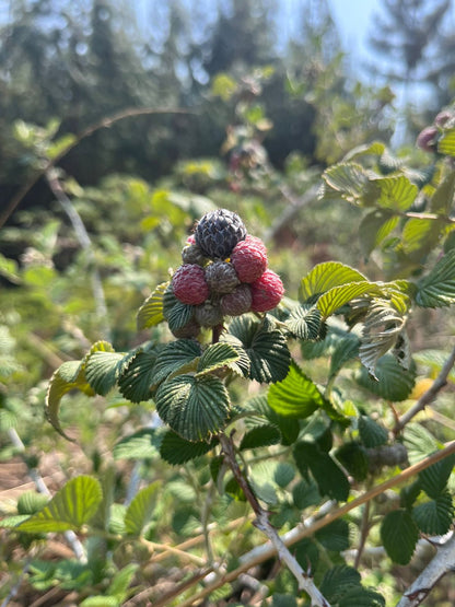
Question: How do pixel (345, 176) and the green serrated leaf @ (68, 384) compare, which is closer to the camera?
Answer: The green serrated leaf @ (68, 384).

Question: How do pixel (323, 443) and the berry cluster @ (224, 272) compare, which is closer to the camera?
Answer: The berry cluster @ (224, 272).

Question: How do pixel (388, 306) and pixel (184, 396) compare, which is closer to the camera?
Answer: Pixel (184, 396).

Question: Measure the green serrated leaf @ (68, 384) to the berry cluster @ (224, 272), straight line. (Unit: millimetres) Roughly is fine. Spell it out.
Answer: Sixty-one millimetres.

